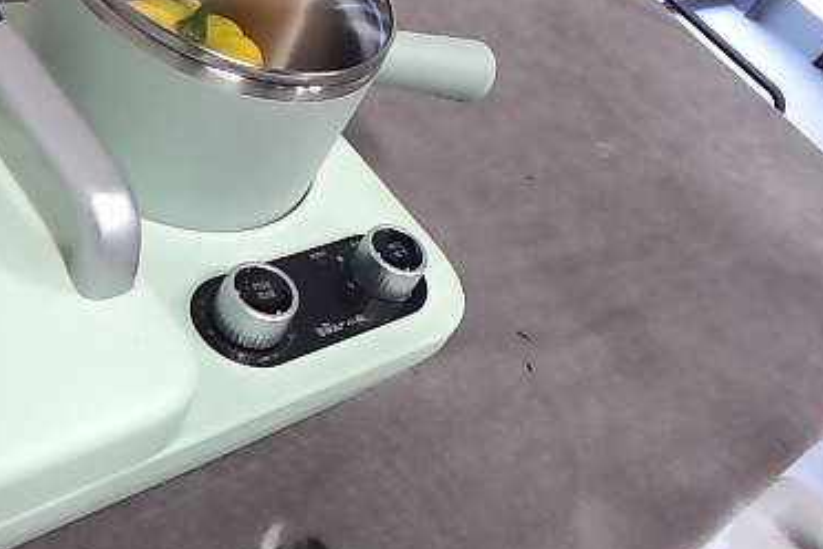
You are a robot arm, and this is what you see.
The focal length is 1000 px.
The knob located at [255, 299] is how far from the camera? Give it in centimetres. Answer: 42.1 cm
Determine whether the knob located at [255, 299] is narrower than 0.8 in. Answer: No
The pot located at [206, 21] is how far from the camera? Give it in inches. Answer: 17.6 in
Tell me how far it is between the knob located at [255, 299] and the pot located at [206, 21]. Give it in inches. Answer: 5.1 in
